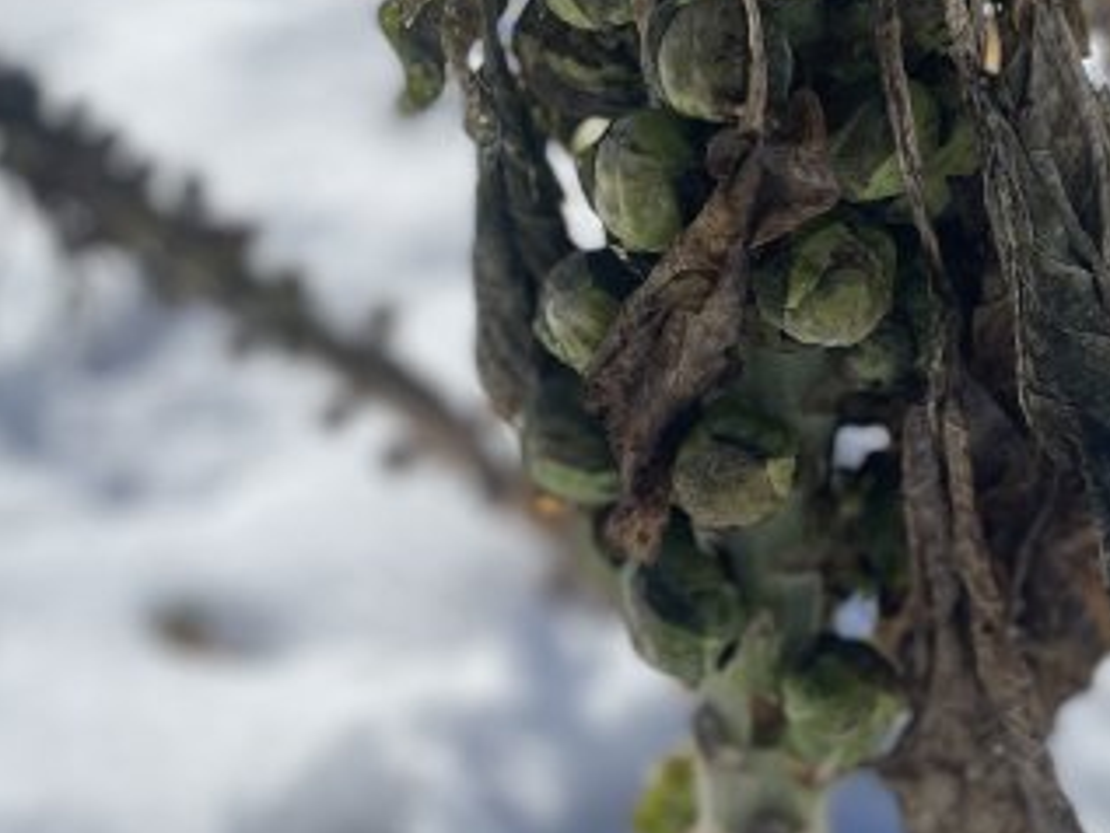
Q1. I'd like the distance from the camera to the dried curled leaf @ (702, 309). I need it in centimetres.
A1. 68.4

Q2. Tell me how far into the scene the green brussels sprout @ (681, 607) sits, measured from the camera. I need it in centimetres.
A2. 72.3

Q3. What's the distance between the dried curled leaf @ (702, 309) and pixel (796, 260)? I need it in centimetres.
A3. 2.3

Q4. 40 centimeters: is the frost-damaged leaf @ (1097, 362) farther than that from the camera? True or false?
A4. True.

Q5. Measure the straight-line distance from the frost-damaged leaf @ (1097, 362) to the green brussels sprout @ (681, 607). I need it in centimetres.
A5. 11.4

Q6. what is distance of pixel (824, 390) to the camera
I need it in centimetres.
A6. 71.4

Q7. For the log: distance between pixel (824, 390) and pixel (747, 435)? I need it in centimetres.
A7. 2.5

